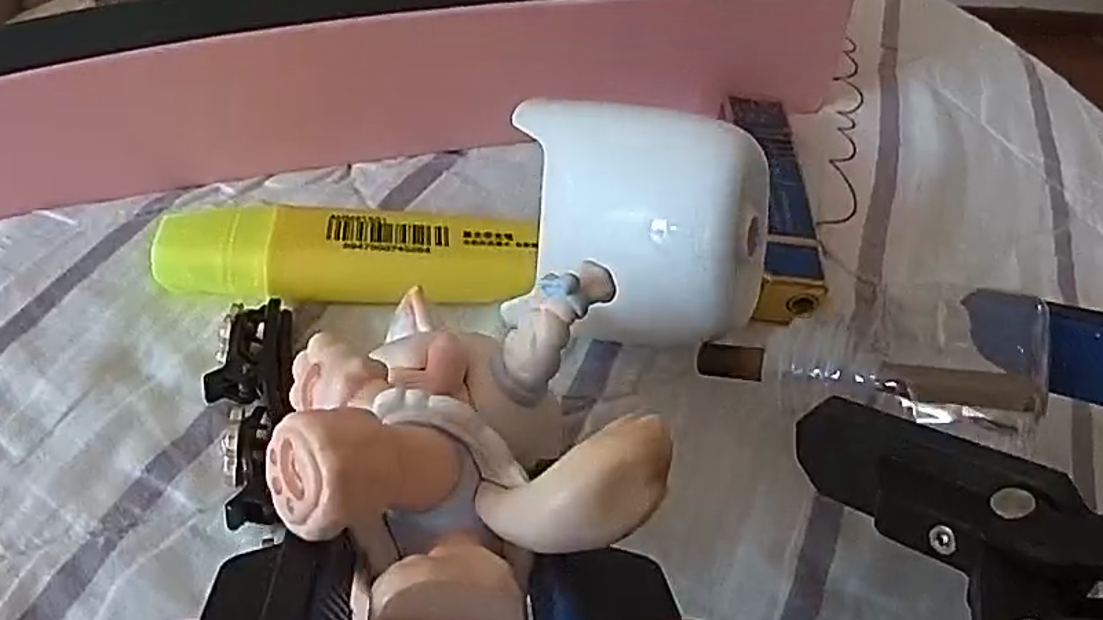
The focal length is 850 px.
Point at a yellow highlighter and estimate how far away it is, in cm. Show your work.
Pixel: (240, 251)
Endpoints: (344, 210), (344, 302)
Size in pixels = 302 - 210 = 92 px
True size ~ 2.3 cm
Distance from the camera = focal length * true size / size in pixels = 850 * 2.3 / 92 = 21.2 cm
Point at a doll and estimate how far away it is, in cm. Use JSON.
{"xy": [408, 444], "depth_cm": 9.7}
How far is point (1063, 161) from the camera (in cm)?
24.5
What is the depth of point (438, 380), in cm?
11.2
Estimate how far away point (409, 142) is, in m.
0.244
